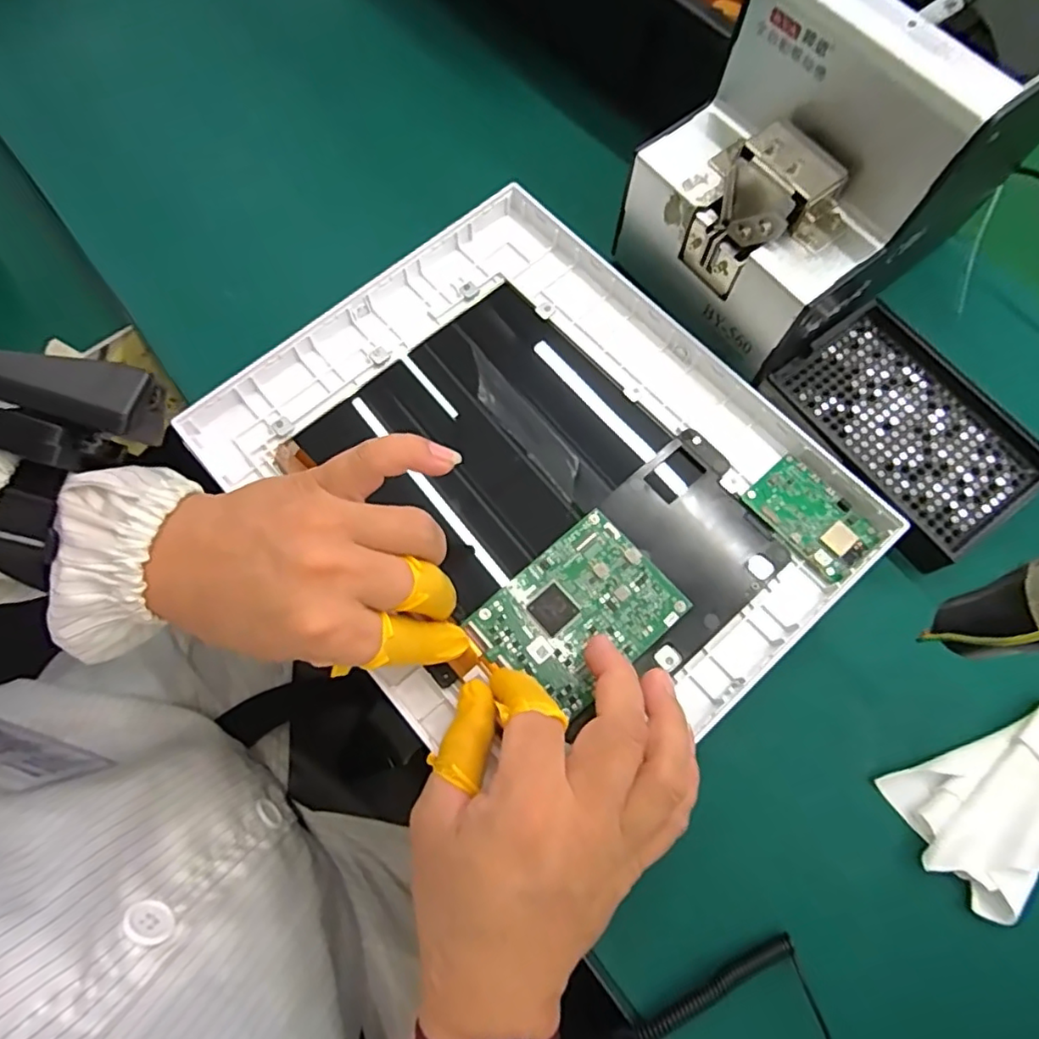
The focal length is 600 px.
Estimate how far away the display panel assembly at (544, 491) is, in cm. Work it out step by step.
Edge pixels: (335, 305), (766, 676)
Actual size ≈ 30.7 cm
Size in the image = sqrt((766 - 335)^2 + (676 - 305)^2) = 569 px
Depth = focal length * actual size / size in the image = 600 * 30.7 / 569 = 32.4 cm
